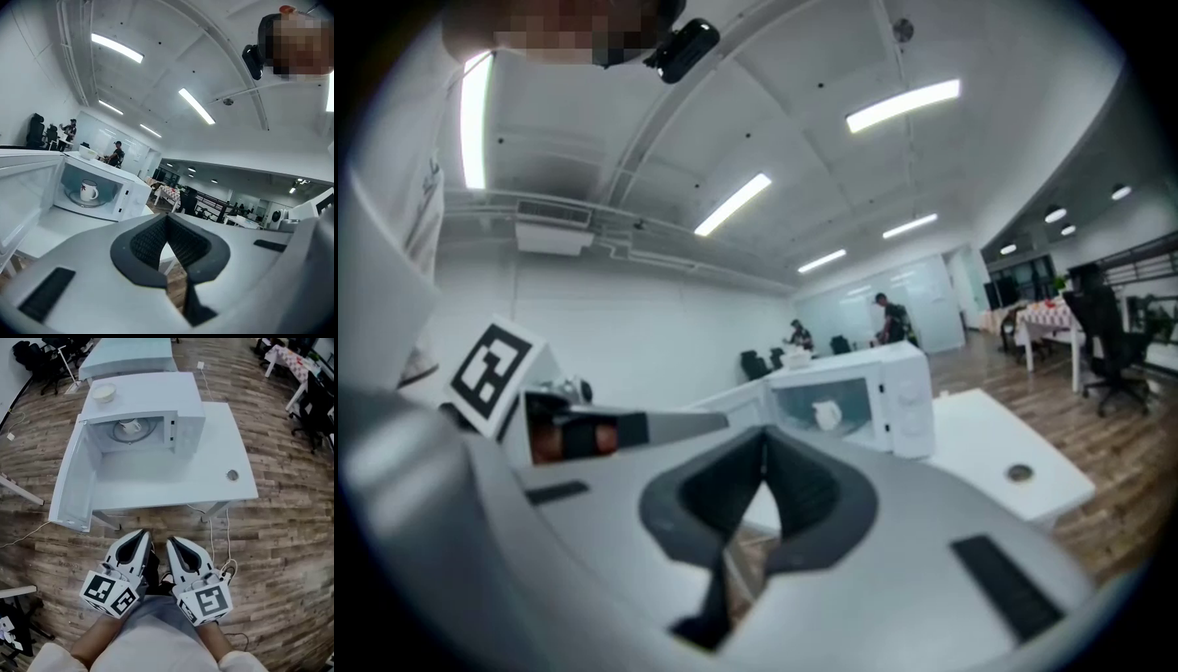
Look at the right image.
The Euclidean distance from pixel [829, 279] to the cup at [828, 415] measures 5.64 meters.
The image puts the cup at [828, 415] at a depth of 0.55 meters.
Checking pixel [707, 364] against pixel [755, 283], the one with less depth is pixel [707, 364].
